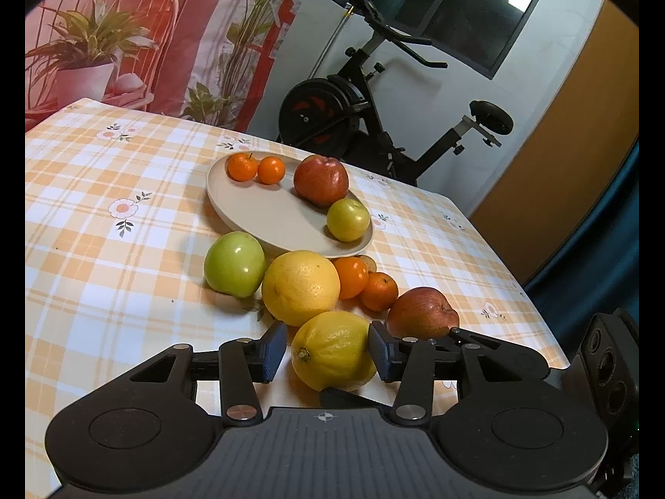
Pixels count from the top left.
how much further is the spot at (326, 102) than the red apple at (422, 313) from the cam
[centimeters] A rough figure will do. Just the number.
103
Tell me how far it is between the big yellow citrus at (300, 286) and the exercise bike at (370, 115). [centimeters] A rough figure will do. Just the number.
125
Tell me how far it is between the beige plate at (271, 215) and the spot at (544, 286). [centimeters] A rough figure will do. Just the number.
95
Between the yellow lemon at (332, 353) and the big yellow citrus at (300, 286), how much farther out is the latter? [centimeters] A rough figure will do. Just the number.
4
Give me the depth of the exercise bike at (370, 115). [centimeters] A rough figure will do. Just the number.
120
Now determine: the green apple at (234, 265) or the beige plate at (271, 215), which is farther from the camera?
beige plate
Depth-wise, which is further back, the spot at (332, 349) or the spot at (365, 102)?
spot at (365, 102)
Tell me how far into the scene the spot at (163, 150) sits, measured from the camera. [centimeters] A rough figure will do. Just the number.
31
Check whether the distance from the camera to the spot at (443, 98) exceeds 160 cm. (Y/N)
N.
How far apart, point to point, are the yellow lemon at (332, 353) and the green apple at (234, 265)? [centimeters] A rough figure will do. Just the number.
9
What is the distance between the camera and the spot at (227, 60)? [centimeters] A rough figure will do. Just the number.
67
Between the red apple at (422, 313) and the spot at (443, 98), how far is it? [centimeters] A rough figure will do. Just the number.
143
